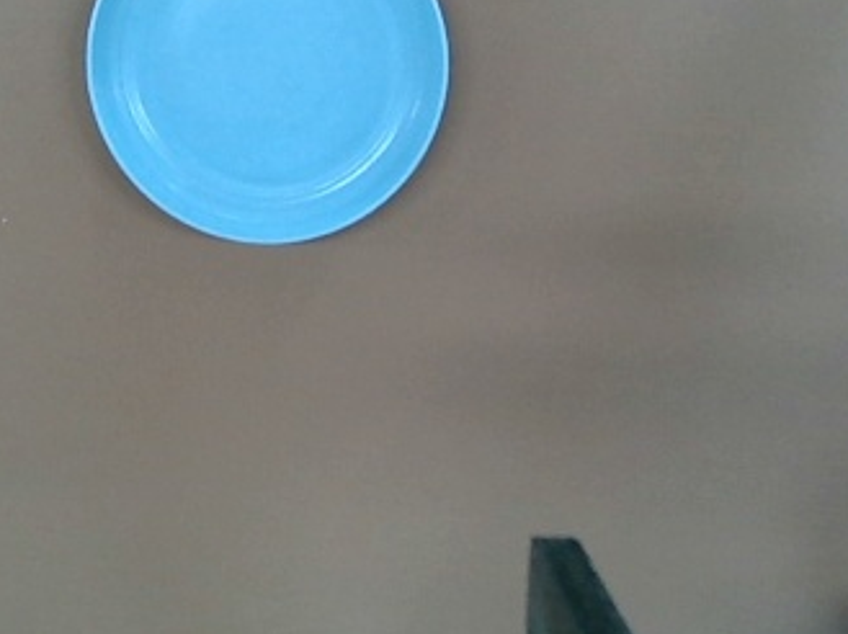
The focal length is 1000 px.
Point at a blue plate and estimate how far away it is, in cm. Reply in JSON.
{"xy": [266, 39], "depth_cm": 56.1}
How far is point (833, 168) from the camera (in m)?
0.58
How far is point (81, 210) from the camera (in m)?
0.59
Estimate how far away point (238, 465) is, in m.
0.62
